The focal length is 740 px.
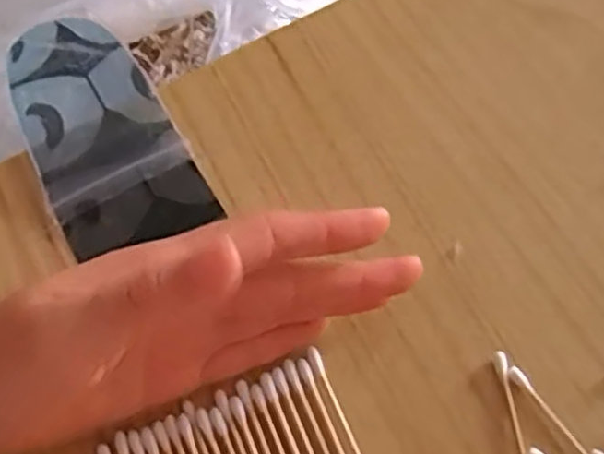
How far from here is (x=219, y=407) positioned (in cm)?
27.3

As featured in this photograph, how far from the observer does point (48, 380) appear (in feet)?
0.661

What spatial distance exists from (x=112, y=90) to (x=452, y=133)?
0.153 metres

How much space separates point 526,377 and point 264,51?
189mm

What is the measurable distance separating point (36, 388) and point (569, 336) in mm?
192

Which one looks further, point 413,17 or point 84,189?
point 413,17

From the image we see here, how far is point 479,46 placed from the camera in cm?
34.4

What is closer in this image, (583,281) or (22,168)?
(583,281)

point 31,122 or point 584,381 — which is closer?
point 584,381

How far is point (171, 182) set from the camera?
319 millimetres

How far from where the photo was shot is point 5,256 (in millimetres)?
309

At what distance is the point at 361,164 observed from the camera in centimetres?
31.8

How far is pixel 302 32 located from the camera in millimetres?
354

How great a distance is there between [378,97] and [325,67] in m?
0.029

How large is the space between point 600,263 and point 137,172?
19.6 cm

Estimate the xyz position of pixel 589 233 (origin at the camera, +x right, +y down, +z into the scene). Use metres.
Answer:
(0.118, 0.003, 0.298)

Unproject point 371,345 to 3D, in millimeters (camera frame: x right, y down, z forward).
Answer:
(27, 46, 284)

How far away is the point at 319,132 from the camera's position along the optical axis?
326 millimetres

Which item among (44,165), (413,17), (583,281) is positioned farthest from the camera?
(413,17)

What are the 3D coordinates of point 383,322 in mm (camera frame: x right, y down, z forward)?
(32, 37, 288)

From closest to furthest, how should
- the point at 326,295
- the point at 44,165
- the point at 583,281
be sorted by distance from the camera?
the point at 326,295
the point at 583,281
the point at 44,165

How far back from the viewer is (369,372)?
0.918 feet

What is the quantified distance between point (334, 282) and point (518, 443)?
90 millimetres
